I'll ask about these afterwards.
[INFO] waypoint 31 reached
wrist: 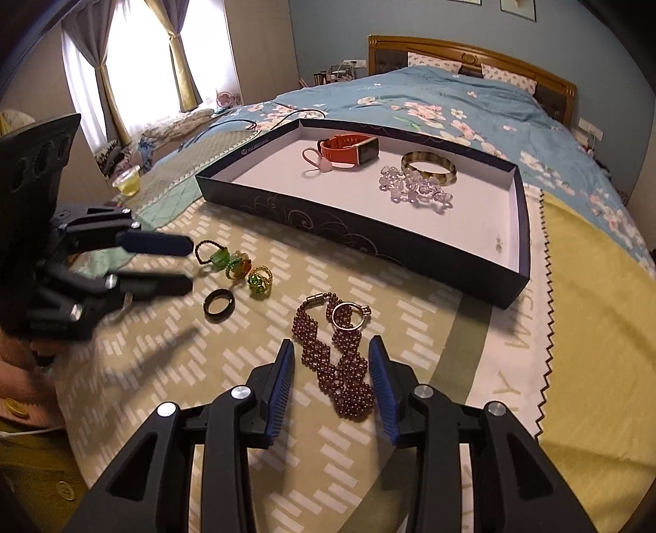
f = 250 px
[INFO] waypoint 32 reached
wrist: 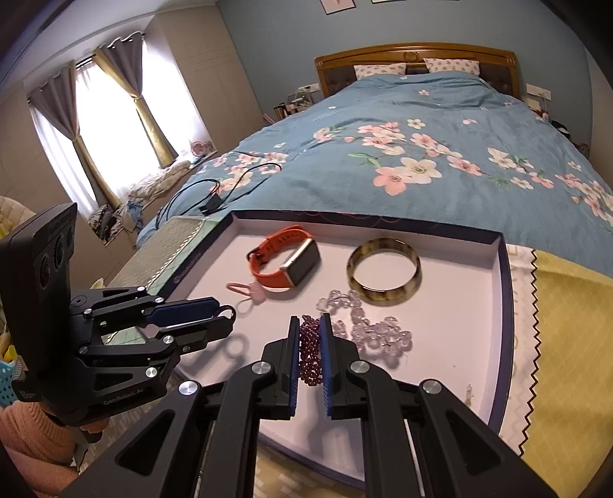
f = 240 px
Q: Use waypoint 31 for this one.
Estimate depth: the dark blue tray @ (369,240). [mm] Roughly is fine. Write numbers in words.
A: One hundred fifty-nine millimetres
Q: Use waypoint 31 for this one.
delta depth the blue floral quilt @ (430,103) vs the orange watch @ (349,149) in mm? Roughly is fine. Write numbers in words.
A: Four hundred seven millimetres
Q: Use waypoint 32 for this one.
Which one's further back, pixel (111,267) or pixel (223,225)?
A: Pixel (111,267)
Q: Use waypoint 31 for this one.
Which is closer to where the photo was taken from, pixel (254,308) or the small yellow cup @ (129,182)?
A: Pixel (254,308)
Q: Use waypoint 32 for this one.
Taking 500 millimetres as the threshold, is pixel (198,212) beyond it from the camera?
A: Yes
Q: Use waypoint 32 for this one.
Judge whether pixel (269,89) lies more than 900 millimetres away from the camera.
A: Yes
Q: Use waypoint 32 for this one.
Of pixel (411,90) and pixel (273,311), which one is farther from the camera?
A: Pixel (411,90)
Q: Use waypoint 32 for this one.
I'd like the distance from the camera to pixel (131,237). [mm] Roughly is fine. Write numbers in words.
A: One thousand six hundred twenty-three millimetres
